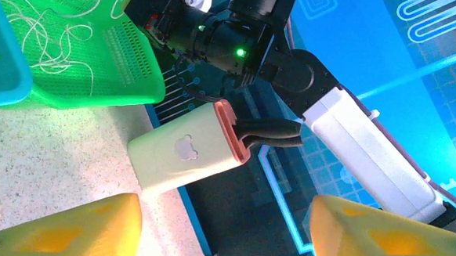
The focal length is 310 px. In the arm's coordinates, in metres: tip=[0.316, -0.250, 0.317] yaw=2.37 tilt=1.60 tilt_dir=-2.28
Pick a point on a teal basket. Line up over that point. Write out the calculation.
Teal basket: pixel (0, 73)
Spot straight below the gripper: below the picture
Error right in the picture ≈ -0.079 m
Error up in the picture ≈ 0.205 m
Picture right, in the arm's axes = (cos(yaw), sin(yaw)) = (cos(2.37), sin(2.37)) = (-0.717, 0.697)
Picture up, in the arm's axes = (-sin(yaw), cos(yaw)) = (-0.697, -0.717)
Move = error right * picture right + error up * picture up = -0.079 * (-0.717, 0.697) + 0.205 * (-0.697, -0.717) = (-0.086, -0.202) m
New position = tip + move = (0.316, -0.250) + (-0.086, -0.202) = (0.230, -0.452) m
Length of the move = sqrt((-0.086)^2 + (-0.202)^2) = 0.220 m
Lined up before the move (within 0.02 m)? 0.220 >= 0.02, so no
